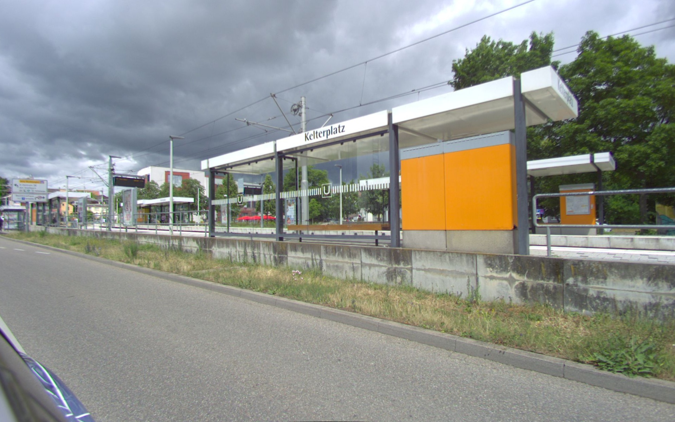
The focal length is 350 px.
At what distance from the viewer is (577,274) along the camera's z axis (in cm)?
480

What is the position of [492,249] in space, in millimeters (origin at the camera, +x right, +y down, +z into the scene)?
(2612, 636, 5715)

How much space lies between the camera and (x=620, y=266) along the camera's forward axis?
14.7 ft

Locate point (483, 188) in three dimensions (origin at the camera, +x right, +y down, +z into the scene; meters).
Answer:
(2.53, -0.35, 5.87)

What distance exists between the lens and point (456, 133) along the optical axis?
25.7ft

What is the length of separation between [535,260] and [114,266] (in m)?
11.3

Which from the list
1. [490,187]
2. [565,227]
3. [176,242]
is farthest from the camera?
[176,242]

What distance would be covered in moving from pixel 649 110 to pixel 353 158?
1685 cm

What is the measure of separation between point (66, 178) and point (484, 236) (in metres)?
32.1

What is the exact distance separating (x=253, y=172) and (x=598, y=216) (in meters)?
13.0

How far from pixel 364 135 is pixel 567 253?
4363 millimetres

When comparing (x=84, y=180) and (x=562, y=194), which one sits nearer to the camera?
(x=562, y=194)

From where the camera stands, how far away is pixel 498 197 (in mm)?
5704

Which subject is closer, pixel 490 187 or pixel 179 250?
pixel 490 187

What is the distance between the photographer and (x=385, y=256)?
6.93 metres

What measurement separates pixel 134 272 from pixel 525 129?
387 inches

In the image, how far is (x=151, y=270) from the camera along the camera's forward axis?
9358 mm

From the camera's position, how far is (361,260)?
24.0 ft

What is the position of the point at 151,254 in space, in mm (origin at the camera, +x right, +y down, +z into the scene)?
(-6736, 1632, 13084)

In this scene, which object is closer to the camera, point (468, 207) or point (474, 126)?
point (468, 207)

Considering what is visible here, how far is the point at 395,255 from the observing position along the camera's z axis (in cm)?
678

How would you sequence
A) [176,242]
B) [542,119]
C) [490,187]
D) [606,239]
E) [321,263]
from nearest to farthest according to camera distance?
1. [490,187]
2. [542,119]
3. [321,263]
4. [606,239]
5. [176,242]

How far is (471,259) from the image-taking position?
5.82 metres
